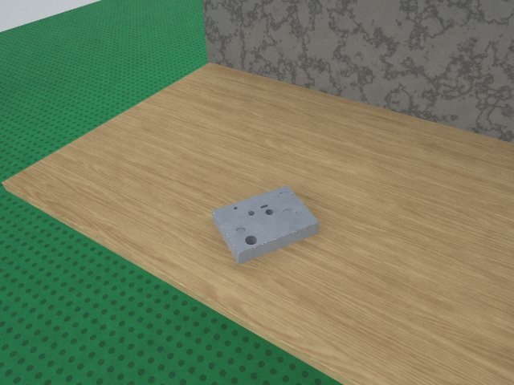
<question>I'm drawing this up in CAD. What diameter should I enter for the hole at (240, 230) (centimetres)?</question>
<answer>Roughly 2.2 cm</answer>
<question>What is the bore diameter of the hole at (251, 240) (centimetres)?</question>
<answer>Roughly 2.7 cm</answer>
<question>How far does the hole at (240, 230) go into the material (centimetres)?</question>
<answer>Roughly 0.6 cm</answer>
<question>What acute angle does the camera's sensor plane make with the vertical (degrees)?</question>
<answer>Roughly 41°</answer>
